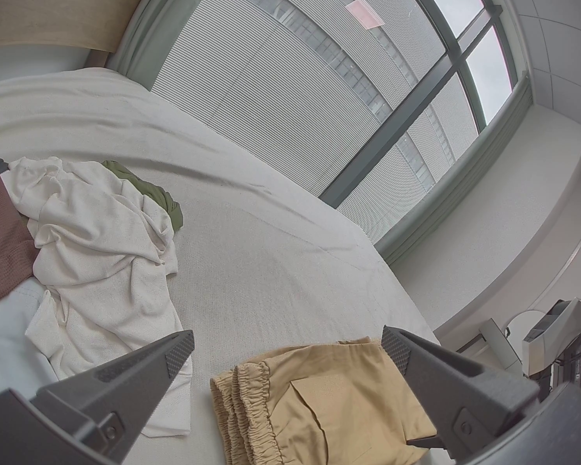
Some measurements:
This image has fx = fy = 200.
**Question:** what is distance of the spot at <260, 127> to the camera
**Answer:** Roughly 1096 millimeters

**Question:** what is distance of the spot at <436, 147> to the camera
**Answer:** Roughly 1361 millimeters

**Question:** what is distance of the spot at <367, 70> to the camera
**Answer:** Roughly 1019 millimeters

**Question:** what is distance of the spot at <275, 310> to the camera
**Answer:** Roughly 324 millimeters

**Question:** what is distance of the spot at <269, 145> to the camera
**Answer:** Roughly 1177 millimeters

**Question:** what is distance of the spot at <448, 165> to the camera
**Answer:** Roughly 1491 millimeters

